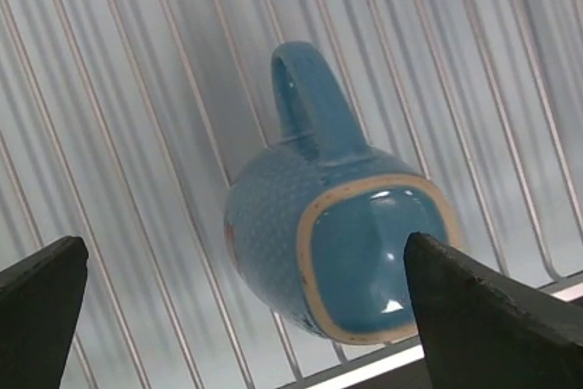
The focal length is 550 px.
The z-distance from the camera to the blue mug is 16.3 cm.
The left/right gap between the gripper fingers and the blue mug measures 2.3 cm to the right.
